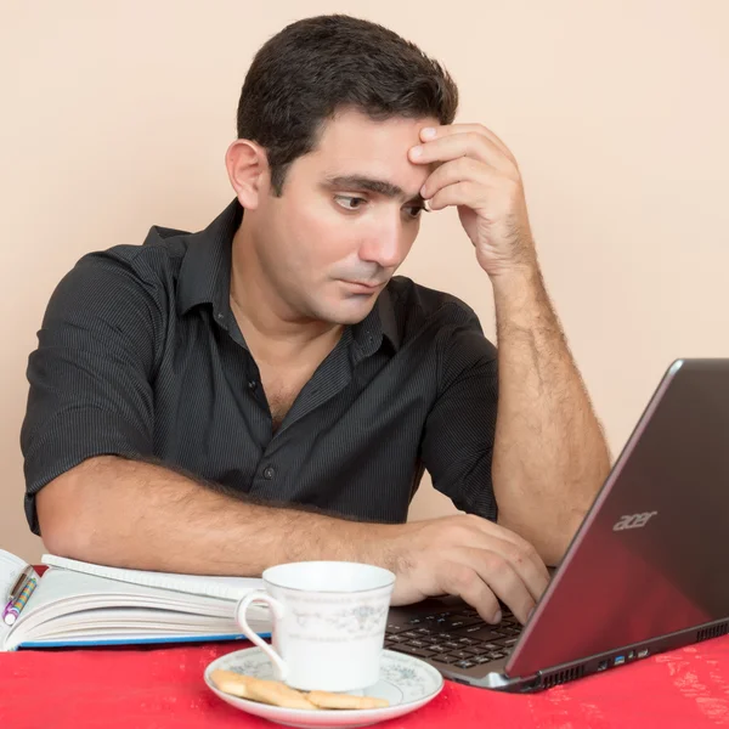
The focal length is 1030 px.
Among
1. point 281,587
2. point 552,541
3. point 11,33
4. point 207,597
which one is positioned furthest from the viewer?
point 11,33

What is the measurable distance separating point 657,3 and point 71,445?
192 cm

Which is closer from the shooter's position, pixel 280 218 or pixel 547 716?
pixel 547 716

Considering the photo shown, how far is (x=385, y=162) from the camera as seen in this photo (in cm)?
150

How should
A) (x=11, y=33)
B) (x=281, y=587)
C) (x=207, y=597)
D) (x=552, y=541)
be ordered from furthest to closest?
(x=11, y=33)
(x=552, y=541)
(x=207, y=597)
(x=281, y=587)

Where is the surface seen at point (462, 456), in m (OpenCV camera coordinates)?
(0.17, 0.16, 1.74)

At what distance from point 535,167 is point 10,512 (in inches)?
58.2

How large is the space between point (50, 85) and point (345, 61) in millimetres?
1029

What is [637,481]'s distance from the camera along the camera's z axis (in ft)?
2.65

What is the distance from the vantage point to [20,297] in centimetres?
232

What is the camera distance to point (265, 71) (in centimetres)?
166

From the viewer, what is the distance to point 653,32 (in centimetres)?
252

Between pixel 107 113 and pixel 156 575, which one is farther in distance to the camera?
pixel 107 113

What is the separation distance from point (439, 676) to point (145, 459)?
0.58m

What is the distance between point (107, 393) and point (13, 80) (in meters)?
1.19

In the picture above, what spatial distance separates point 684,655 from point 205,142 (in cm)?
174

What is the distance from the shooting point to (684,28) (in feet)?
8.32

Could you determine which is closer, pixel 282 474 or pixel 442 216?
pixel 282 474

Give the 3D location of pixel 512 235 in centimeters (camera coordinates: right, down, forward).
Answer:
(23, -20, 161)

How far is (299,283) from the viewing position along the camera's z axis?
1.64 metres

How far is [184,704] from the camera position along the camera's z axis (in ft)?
2.57

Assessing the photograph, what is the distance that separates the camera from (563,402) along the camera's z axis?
1.58m

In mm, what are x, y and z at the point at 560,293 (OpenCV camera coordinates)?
(480, -174, 2521)
